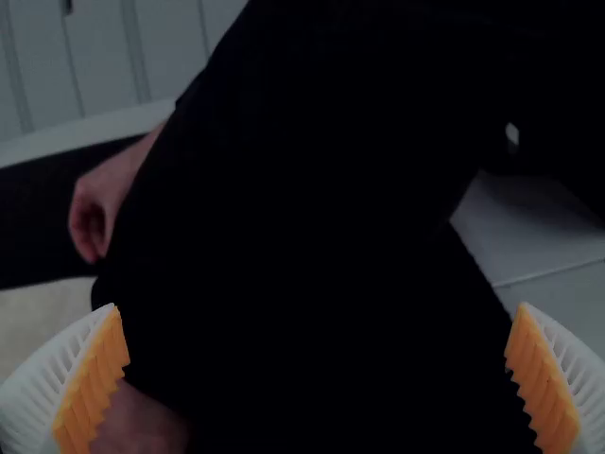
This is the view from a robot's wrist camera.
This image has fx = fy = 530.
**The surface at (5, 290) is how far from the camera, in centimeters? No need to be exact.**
~47 centimeters

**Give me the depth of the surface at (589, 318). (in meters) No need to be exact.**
~0.37 meters

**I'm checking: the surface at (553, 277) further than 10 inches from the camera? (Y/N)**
Y

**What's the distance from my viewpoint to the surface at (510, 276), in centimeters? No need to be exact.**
~44 centimeters

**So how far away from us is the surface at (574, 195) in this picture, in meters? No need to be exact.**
~0.55 meters

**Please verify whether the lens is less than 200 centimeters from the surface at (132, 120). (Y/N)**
Y

